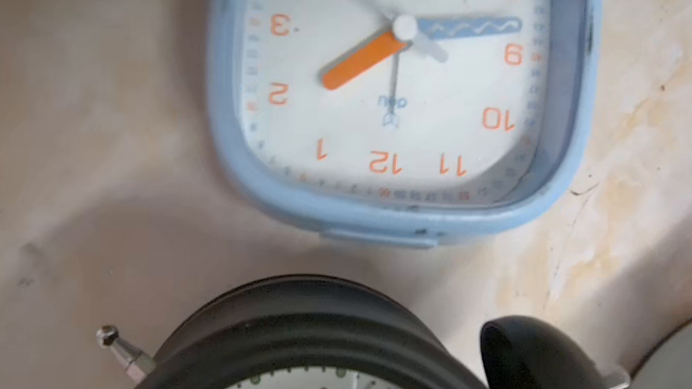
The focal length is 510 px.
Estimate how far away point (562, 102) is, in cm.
12.3
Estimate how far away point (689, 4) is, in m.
0.160
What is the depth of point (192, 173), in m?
0.148
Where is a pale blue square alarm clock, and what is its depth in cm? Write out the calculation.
Pixel: (402, 56)
Edge pixels: (216, 146), (599, 18)
Span in the image = sqrt((599 - 216)**2 + (146 - 18)**2) = 404 px
Actual span ~ 9.5 cm
Depth = focal length * actual span / span in the image = 510 * 9.5 / 404 = 12.0 cm
